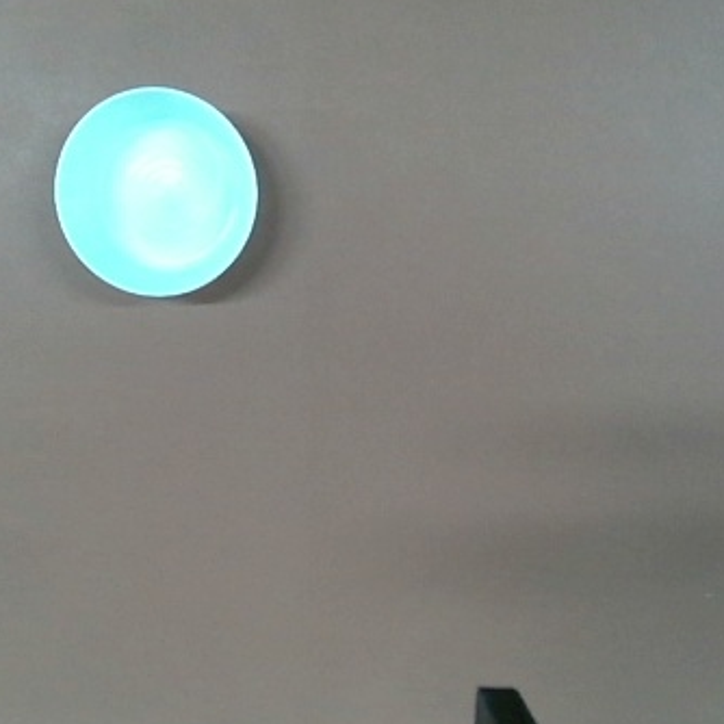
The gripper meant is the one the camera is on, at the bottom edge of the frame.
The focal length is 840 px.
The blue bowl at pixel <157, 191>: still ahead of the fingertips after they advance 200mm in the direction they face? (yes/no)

Yes

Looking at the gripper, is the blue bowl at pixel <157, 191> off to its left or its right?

left

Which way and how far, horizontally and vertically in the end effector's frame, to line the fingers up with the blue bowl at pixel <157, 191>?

Left: 69mm, up: 147mm

